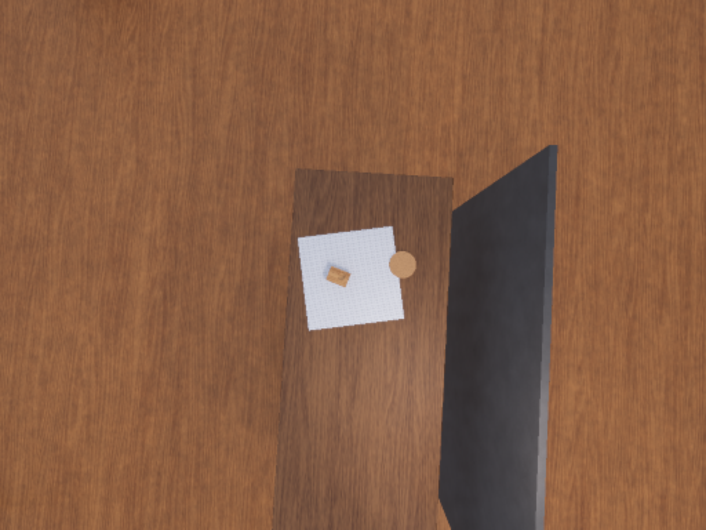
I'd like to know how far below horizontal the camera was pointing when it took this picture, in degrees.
approximately 88 degrees
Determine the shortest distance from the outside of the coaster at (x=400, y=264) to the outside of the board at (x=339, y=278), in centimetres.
approximately 12.4cm
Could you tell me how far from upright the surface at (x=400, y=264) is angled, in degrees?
approximately 90 degrees
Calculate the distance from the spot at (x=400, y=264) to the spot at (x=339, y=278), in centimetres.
approximately 19.9cm
